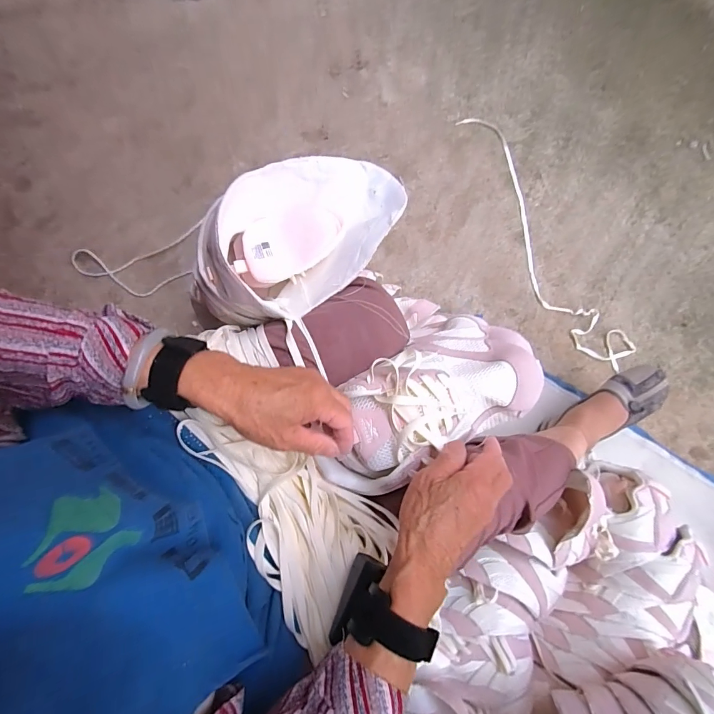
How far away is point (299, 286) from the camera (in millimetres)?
482

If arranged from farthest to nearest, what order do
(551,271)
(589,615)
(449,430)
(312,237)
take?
(551,271)
(589,615)
(312,237)
(449,430)

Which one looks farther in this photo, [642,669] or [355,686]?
[642,669]

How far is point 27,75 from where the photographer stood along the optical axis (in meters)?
0.977

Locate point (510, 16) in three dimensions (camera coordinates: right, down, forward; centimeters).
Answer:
(41.4, -91.8, 105.5)

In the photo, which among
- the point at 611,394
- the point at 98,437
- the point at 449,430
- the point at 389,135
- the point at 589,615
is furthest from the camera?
the point at 389,135

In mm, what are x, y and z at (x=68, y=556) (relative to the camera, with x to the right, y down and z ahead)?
(-156, 108, 212)

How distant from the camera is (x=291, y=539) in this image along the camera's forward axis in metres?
0.370

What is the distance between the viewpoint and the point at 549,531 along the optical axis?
56.7 cm

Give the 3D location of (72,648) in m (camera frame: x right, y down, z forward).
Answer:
(-0.147, 0.150, 0.202)

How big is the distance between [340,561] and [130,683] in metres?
0.187

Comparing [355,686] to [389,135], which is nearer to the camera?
[355,686]

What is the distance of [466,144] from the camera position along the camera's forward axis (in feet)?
3.150

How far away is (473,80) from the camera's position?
101.1 centimetres

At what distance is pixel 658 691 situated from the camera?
18.38 inches

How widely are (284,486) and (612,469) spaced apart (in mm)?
578

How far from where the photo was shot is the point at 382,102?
3.230 feet

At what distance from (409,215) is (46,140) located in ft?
2.869

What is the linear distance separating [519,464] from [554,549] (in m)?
0.211

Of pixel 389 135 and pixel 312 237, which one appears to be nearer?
pixel 312 237

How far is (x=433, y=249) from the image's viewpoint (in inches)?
34.47

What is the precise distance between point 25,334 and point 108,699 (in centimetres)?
22.6

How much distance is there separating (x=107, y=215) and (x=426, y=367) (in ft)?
2.919
